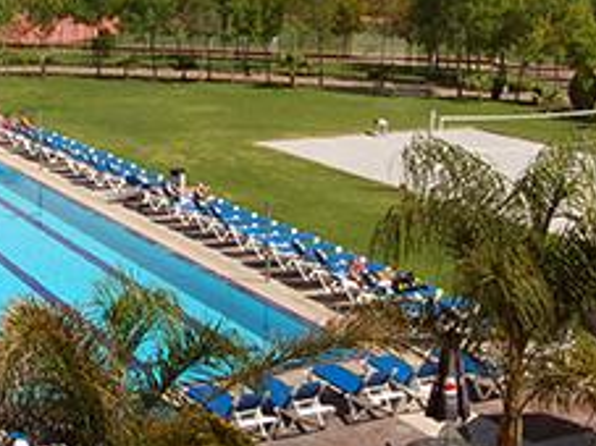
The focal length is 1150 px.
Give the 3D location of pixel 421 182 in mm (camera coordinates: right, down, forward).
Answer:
(986, -333, 9469)

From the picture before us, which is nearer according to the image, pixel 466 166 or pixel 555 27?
pixel 466 166

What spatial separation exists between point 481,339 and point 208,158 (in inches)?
890

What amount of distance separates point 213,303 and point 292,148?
1409cm

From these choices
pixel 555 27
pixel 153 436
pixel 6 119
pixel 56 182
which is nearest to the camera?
pixel 153 436

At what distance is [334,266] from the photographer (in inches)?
787

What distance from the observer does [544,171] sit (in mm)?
9183

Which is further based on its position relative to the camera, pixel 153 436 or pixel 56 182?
pixel 56 182

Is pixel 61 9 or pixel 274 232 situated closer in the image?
pixel 274 232

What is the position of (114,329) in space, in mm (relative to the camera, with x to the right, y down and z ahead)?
(-1374, 795, 8585)

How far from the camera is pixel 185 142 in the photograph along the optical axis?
3323cm

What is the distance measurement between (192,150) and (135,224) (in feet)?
28.7

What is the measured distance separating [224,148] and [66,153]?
506 cm

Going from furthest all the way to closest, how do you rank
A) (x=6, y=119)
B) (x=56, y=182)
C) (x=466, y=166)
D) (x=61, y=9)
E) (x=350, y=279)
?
(x=61, y=9), (x=6, y=119), (x=56, y=182), (x=350, y=279), (x=466, y=166)

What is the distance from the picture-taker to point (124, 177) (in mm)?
26861

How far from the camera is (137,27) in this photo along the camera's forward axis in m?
52.4

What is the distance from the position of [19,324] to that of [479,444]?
20.4ft

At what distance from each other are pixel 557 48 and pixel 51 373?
40086 mm

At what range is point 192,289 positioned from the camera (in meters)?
20.1

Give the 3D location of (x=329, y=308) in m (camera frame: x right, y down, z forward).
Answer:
(0.49, 1.37, 18.85)

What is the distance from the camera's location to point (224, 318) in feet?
62.0

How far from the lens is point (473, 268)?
27.4 feet

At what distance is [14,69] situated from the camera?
174ft
